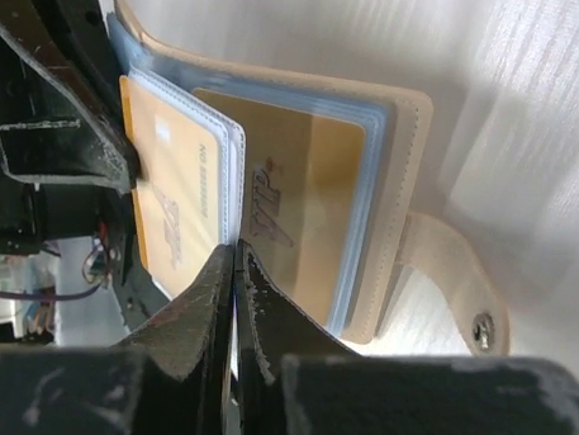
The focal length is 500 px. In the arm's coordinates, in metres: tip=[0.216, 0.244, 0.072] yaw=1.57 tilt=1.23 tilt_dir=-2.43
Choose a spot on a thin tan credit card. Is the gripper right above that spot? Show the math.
Thin tan credit card: at (303, 157)
Going straight down, the gripper lands at: (386, 238)
Offset right in the image ~ 0.016 m (measured in the arm's xy plane; from this camera angle, the point appears left of the landing spot)
Offset up in the image ~ 0.030 m
Image right, in the arm's axes = (cos(yaw), sin(yaw)) = (cos(1.57), sin(1.57)) = (0.001, 1.000)
Image up, in the arm's axes = (-sin(yaw), cos(yaw)) = (-1.000, 0.001)
Move = offset right * image right + offset up * image up = 0.016 * (0.001, 1.000) + 0.030 * (-1.000, 0.001) = (-0.030, 0.016) m
Target = tip + move = (0.216, 0.244) + (-0.030, 0.016) = (0.186, 0.260) m
Length of the move = sqrt((-0.030)**2 + 0.016**2) = 0.034 m
Lined up (within 0.02 m)? 0.034 >= 0.02, so no
